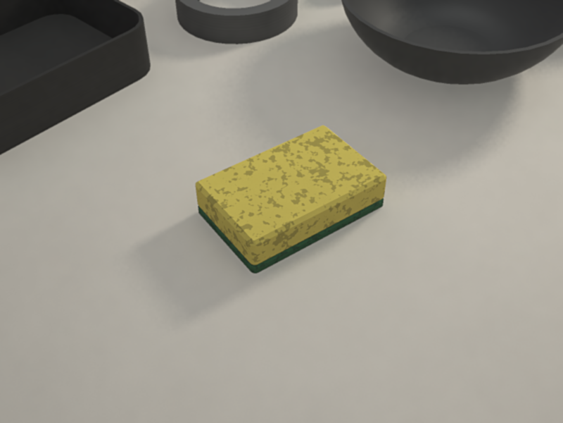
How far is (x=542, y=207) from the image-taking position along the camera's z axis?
0.409 meters

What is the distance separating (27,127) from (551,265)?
32.6 cm

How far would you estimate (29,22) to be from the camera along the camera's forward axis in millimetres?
556

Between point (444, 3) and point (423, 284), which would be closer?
point (423, 284)

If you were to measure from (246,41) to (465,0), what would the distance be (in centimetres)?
17.6

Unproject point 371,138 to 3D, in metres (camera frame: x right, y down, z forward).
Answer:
(0.058, -0.047, 0.456)

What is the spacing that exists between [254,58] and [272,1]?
5.0 centimetres

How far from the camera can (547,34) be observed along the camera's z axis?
1.651 feet

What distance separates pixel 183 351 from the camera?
33.9 cm

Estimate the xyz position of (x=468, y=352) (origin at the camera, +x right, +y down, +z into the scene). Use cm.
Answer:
(9.0, 6.7, 33.8)

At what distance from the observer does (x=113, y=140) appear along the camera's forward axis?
0.455 metres

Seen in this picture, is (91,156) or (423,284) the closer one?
(423,284)

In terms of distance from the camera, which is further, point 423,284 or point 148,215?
point 148,215

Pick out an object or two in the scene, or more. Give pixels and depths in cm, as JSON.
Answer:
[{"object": "sponge", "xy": [289, 197], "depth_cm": 38.1}]

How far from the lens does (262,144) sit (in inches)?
17.79

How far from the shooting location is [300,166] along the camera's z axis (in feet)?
1.308

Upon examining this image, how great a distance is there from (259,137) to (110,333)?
0.554 feet

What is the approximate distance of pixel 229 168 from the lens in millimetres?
398
